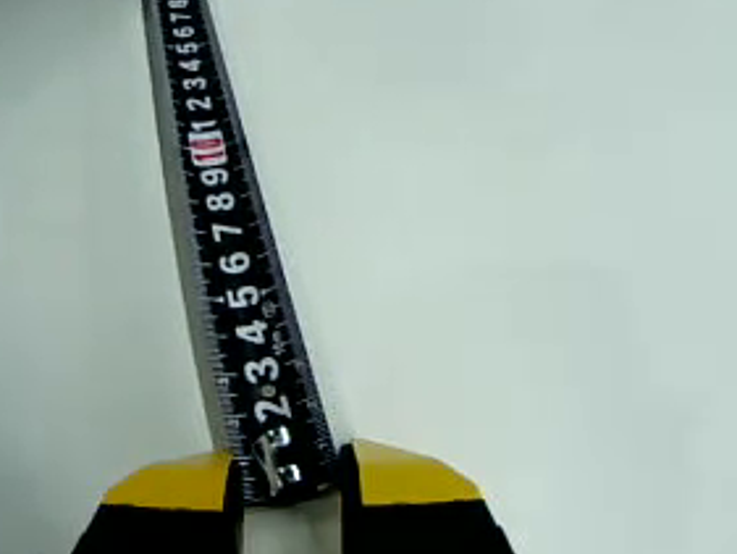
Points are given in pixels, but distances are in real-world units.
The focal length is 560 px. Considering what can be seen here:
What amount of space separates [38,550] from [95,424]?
39 mm

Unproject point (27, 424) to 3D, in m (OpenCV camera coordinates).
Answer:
(-0.089, 0.043, 0.126)

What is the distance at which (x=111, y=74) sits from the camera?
0.598 ft

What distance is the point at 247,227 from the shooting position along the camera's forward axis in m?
0.15

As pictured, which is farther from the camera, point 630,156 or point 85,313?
point 630,156

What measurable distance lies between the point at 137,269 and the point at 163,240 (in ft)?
0.04

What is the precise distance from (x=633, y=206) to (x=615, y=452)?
0.08m

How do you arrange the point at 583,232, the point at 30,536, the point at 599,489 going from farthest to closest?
1. the point at 583,232
2. the point at 599,489
3. the point at 30,536

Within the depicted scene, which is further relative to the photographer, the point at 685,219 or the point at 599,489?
the point at 685,219

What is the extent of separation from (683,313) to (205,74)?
17.7cm

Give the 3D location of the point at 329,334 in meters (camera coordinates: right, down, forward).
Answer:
(-0.010, 0.015, 0.148)

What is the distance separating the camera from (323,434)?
0.420ft

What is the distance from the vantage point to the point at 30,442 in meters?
0.12

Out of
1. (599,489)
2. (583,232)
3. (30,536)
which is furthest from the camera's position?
(583,232)

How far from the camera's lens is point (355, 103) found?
0.604 ft

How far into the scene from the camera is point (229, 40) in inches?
7.64

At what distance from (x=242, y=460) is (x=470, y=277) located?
8.0 cm

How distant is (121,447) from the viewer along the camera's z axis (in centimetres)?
12.8

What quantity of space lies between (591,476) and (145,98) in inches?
7.36

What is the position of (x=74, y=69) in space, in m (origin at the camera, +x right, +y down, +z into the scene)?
(-0.112, -0.078, 0.182)

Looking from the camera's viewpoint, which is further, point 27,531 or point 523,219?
point 523,219

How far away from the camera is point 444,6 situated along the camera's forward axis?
21.3 cm

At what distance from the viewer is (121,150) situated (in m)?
0.17
